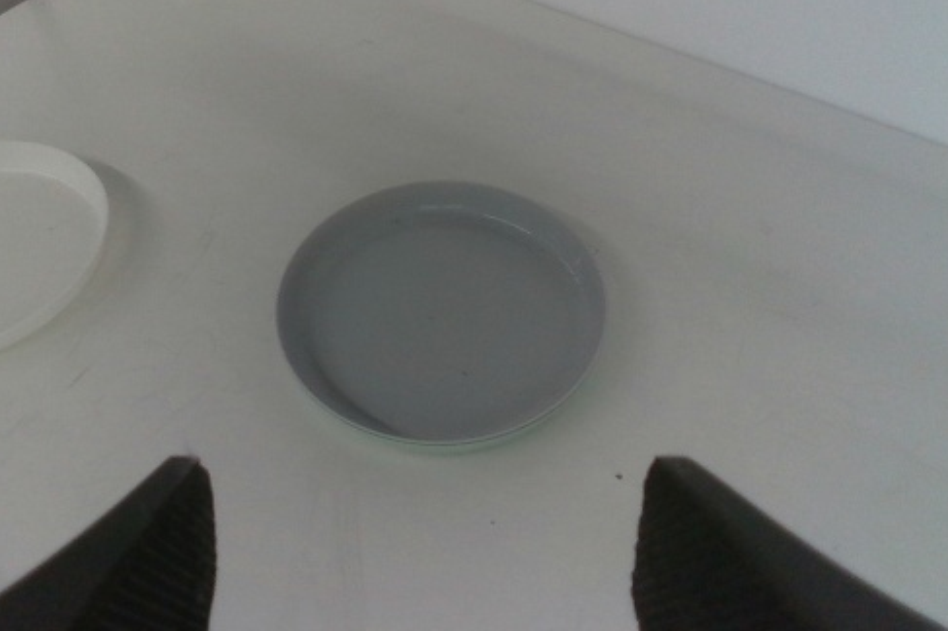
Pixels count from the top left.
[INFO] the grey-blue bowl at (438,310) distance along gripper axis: 0.373 m
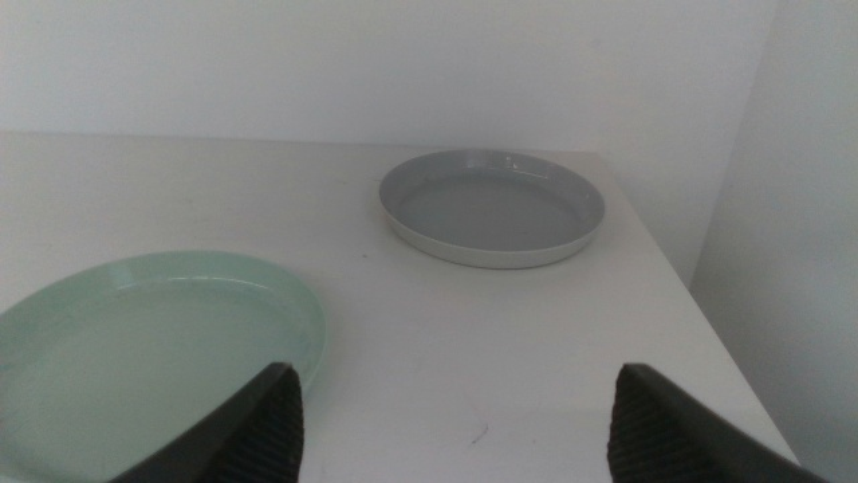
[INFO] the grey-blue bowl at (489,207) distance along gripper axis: 0.399 m
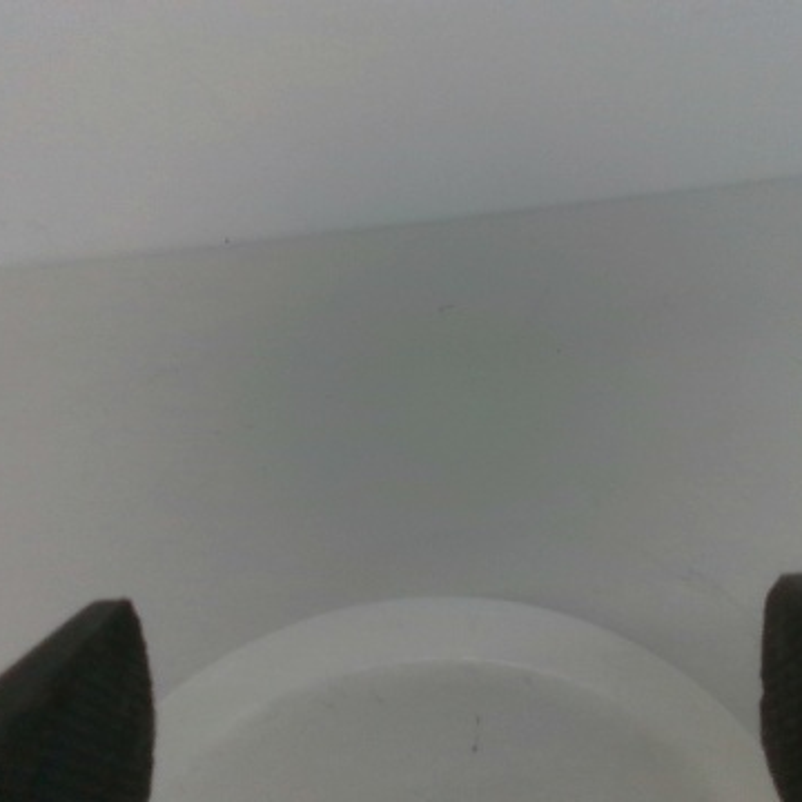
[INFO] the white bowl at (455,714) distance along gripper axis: 0.152 m
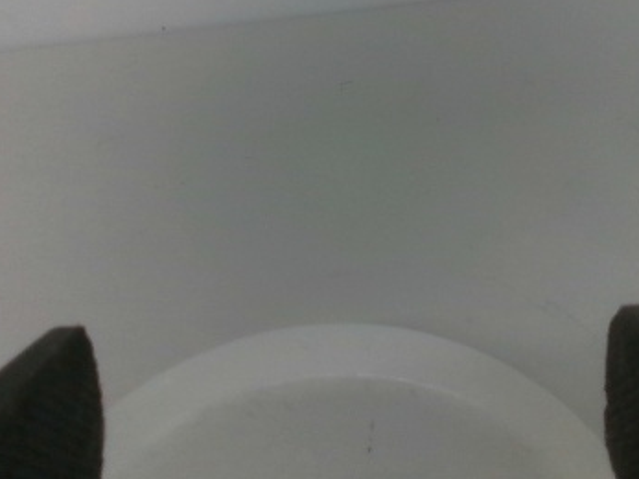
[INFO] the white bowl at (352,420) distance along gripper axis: 0.151 m
